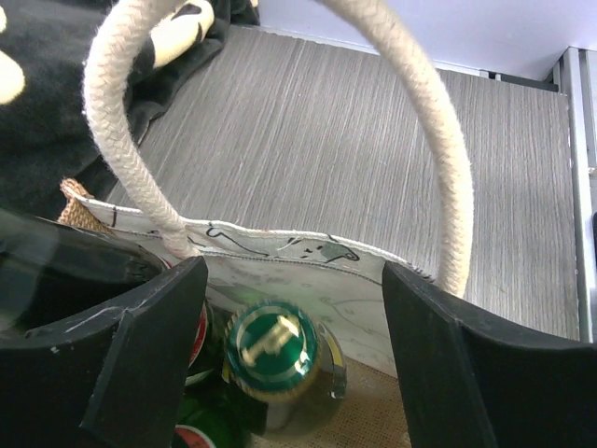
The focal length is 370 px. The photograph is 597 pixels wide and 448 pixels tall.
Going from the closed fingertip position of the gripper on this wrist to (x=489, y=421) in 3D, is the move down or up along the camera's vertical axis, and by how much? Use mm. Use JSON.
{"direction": "down", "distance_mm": 21}

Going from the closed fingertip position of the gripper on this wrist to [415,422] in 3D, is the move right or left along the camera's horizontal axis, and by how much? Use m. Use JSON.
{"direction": "right", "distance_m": 0.037}

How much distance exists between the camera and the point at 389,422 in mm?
250

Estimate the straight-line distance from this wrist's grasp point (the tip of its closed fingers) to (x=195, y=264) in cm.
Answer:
3.9

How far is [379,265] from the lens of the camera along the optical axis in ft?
0.50

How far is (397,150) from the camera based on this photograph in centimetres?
35.3

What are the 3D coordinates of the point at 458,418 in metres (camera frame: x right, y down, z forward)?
(0.036, 0.043, 0.081)

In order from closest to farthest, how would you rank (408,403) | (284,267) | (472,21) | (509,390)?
(509,390) < (408,403) < (284,267) < (472,21)

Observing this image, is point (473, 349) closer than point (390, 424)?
Yes

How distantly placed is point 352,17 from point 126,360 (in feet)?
0.32

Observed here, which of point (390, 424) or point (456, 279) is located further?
point (390, 424)

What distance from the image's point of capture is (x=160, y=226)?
14.1 cm

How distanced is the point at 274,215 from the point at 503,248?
200 millimetres

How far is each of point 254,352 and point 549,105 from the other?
414mm

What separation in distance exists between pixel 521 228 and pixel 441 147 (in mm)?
276

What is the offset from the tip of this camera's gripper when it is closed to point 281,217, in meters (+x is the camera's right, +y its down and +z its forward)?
(-0.013, -0.023, 0.170)

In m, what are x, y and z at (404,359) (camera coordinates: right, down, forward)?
(0.035, 0.044, 0.119)

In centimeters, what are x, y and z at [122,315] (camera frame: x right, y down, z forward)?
(-4.1, 2.1, 8.5)

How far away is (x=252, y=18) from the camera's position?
1.454 feet

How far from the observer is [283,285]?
189 millimetres

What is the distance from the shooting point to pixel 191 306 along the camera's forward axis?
0.13 meters

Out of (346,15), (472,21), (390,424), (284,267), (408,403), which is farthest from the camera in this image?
(472,21)

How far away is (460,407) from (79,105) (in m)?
0.30

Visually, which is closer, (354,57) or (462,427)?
(462,427)

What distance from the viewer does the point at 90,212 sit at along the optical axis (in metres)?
0.15

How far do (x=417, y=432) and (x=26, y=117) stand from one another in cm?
28.3

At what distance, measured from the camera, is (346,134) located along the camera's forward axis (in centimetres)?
35.9
